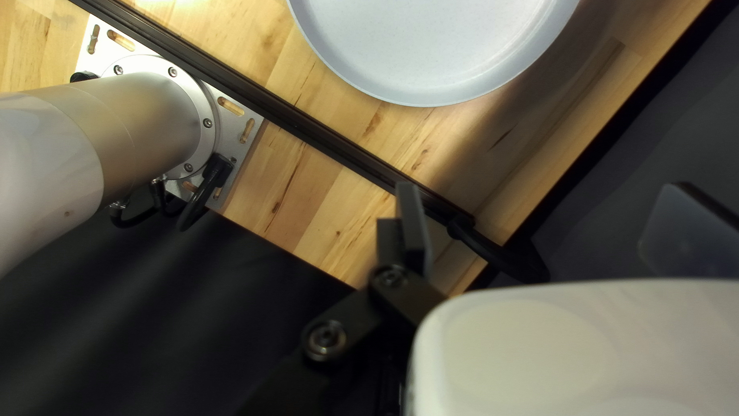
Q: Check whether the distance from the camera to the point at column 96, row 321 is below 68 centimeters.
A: Yes
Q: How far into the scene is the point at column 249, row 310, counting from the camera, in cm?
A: ~45.0 centimeters
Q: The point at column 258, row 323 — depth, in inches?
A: ~17.5 inches
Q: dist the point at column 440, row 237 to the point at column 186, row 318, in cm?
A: ~28.0 centimeters
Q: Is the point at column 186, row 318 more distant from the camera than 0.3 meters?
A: Yes
